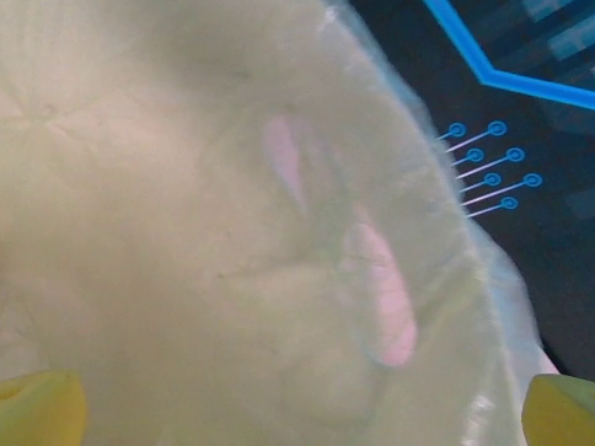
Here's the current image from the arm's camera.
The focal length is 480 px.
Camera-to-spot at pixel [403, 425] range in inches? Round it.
6
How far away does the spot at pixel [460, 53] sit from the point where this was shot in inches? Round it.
19
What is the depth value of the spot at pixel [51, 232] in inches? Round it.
10
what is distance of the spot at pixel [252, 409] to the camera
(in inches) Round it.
8
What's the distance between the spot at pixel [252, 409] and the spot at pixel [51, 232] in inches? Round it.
5
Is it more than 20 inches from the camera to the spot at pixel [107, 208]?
no
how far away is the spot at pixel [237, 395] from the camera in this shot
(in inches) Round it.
8
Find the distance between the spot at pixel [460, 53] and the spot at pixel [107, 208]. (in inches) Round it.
16
